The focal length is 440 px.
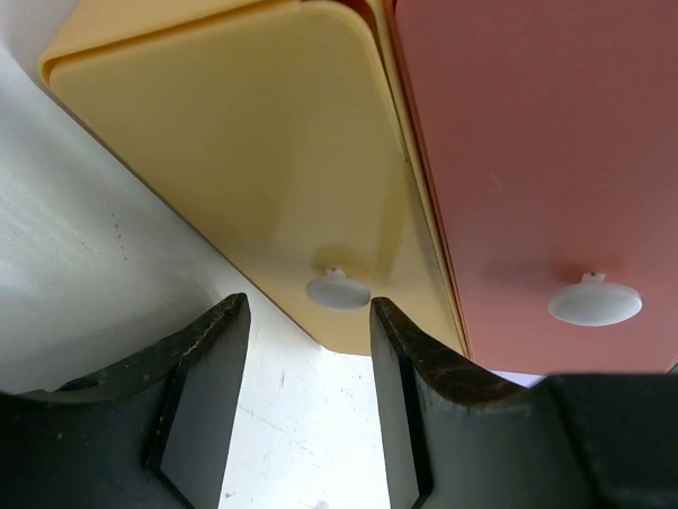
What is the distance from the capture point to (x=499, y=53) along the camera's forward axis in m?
0.068

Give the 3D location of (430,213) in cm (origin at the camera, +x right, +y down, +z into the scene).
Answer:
(2.2, -1.0, 10.6)

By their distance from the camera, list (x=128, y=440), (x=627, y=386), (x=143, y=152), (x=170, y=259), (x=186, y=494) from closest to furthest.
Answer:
(x=627, y=386), (x=128, y=440), (x=186, y=494), (x=143, y=152), (x=170, y=259)

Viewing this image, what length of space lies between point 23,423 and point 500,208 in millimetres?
92

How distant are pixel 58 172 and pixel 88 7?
3.5 cm

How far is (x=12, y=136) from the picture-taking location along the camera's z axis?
87 millimetres

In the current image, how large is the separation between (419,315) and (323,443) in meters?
0.115

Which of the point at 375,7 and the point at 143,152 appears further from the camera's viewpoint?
the point at 143,152

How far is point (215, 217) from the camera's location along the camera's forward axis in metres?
0.126

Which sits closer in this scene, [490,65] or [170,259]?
[490,65]

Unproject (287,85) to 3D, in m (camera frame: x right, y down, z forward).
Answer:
(-0.009, -0.030, 0.078)

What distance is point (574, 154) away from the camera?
3.22 inches

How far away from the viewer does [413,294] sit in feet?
0.484

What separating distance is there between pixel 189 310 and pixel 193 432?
56 millimetres

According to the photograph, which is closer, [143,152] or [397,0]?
[397,0]

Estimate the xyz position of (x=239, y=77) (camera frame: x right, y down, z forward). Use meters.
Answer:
(-0.018, -0.032, 0.078)

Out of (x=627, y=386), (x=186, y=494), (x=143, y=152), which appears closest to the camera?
(x=627, y=386)

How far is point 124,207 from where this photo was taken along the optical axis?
11.4 centimetres

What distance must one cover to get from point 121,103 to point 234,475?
133mm

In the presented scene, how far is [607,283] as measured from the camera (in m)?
0.111

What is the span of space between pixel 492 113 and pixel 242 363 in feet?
0.340

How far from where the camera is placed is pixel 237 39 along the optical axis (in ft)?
0.234

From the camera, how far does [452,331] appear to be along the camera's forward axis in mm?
171
